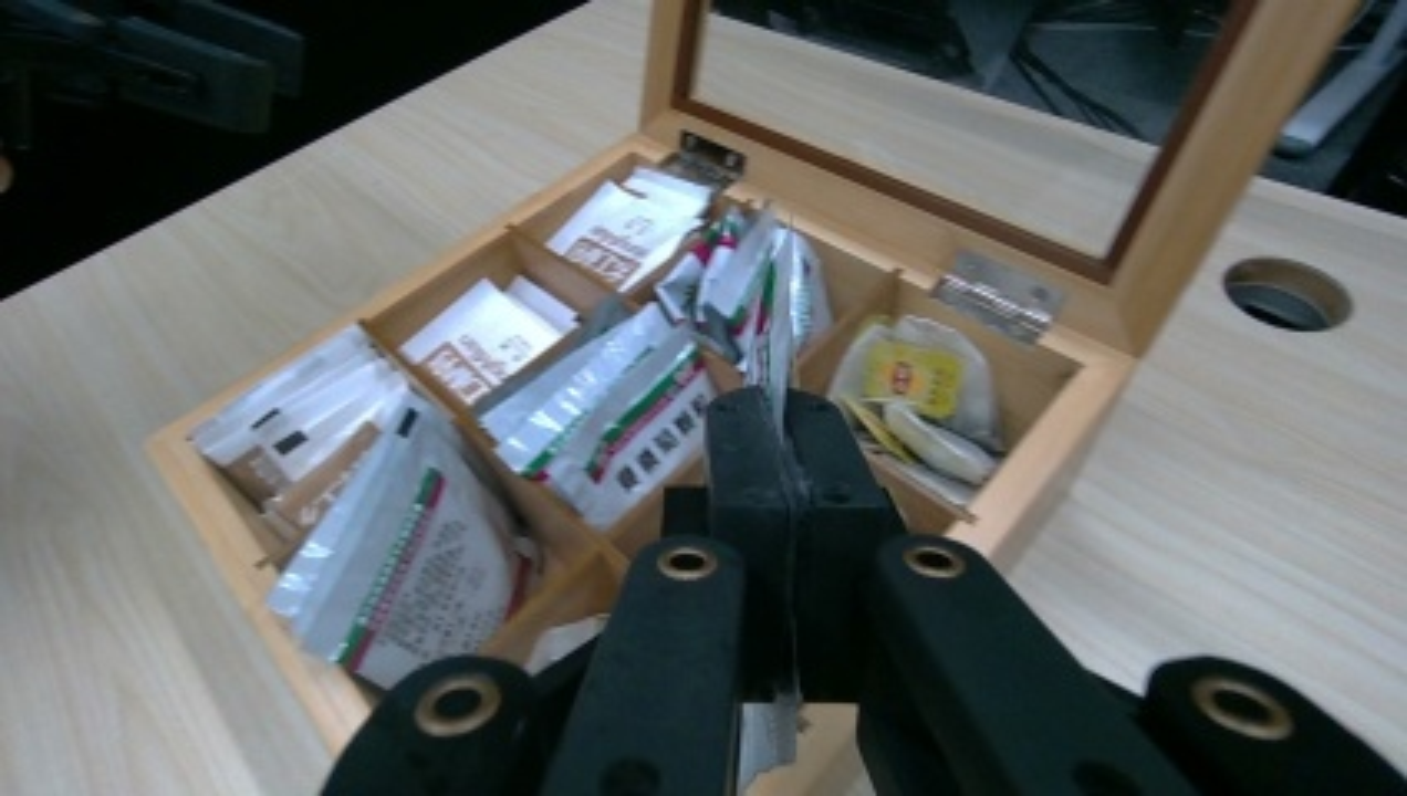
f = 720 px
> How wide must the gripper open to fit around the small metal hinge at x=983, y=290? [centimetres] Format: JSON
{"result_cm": 2.0}
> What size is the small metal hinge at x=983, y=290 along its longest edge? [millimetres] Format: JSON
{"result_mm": 36}
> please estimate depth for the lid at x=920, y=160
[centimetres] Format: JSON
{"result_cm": 41.9}
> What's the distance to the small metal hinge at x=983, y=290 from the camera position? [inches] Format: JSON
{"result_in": 9.6}
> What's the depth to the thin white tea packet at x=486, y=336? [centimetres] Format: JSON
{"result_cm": 28.4}
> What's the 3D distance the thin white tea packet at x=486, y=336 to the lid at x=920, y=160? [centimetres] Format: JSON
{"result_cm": 27.6}
